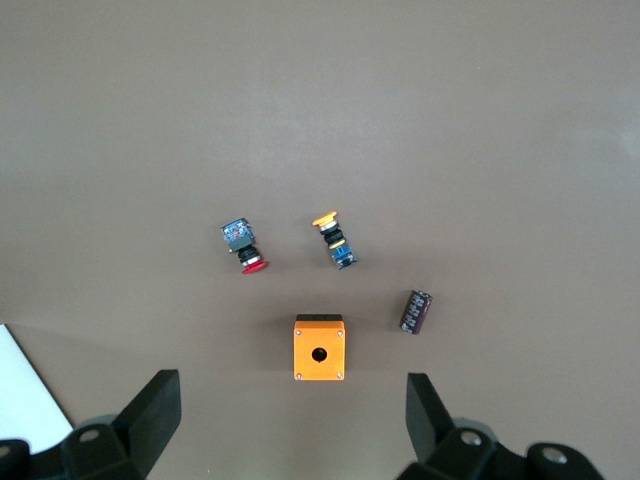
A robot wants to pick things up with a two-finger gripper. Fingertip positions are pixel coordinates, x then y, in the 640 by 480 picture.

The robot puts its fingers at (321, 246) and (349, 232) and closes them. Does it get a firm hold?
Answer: Yes

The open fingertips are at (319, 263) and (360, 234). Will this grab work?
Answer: Yes

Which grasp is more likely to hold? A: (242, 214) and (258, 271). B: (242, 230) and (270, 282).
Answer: A

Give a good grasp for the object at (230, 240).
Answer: [[229, 252], [262, 237]]

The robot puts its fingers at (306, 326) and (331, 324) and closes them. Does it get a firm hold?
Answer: No

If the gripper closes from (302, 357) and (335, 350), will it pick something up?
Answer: No

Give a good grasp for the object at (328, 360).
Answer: [[289, 345], [349, 345]]

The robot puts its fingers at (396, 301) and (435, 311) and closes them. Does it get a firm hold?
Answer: Yes

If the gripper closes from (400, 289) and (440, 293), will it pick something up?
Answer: No

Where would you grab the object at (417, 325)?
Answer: [[400, 305], [428, 315]]

